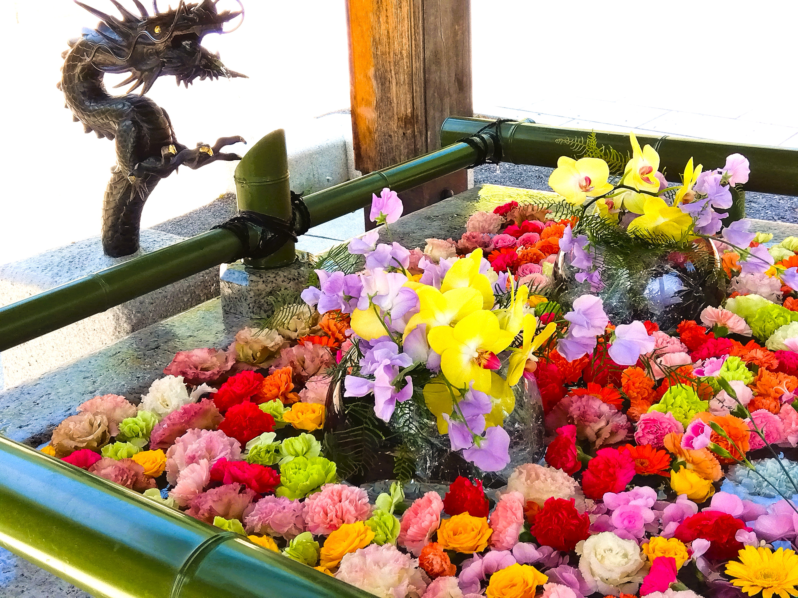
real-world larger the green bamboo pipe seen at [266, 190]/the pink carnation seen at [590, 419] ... The green bamboo pipe.
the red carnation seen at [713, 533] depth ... 4 ft.
